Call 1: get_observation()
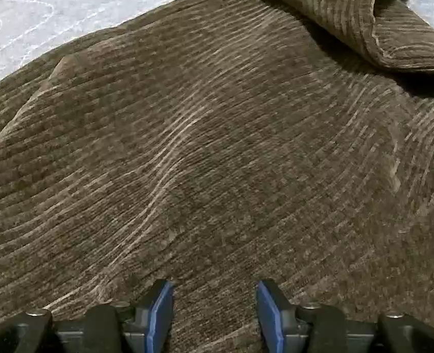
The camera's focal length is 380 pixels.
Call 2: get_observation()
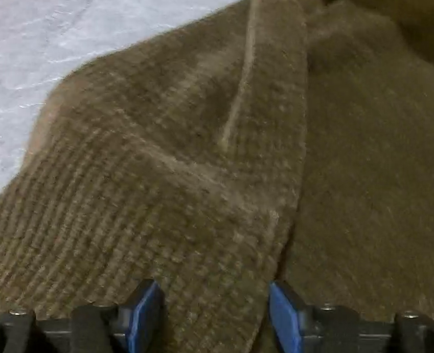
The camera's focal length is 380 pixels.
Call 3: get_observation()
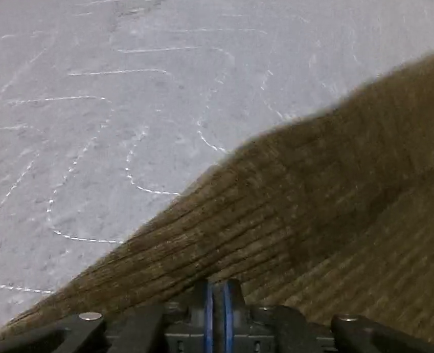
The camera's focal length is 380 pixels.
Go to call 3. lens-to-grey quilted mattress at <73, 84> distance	28 cm.
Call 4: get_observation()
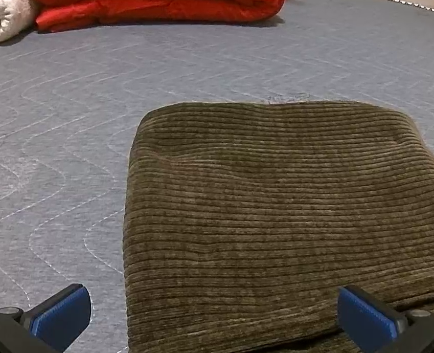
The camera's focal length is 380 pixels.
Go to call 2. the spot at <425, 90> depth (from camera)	30 cm.
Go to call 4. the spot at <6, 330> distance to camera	8 cm.
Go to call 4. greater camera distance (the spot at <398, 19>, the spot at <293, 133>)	The spot at <398, 19>.
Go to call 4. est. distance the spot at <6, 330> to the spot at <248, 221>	20 cm.
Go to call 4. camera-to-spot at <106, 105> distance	51 cm.
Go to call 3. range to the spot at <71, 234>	19 cm.
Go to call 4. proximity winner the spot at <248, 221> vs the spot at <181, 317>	The spot at <181, 317>.
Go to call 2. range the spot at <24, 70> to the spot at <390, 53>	37 cm.
